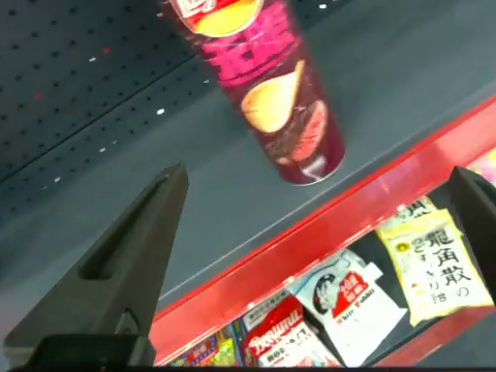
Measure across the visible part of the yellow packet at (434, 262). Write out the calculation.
Real span ≈ 18.2 cm
Edge pixels: (419, 217), (451, 312)
Span in pixels = √((451 − 419)² + (312 − 217)²) = 100 px
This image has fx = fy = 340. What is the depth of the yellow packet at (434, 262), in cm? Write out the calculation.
Depth = focal length × real span ÷ span in pixels = 340 × 18.2 ÷ 100 = 61.9 cm
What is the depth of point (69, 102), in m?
0.423
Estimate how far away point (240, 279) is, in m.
0.266
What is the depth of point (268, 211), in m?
0.278
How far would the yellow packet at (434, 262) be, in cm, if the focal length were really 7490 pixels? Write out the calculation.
Depth = focal length × real span ÷ span in pixels = 7490 × 18.2 ÷ 100 = 1363.2 cm
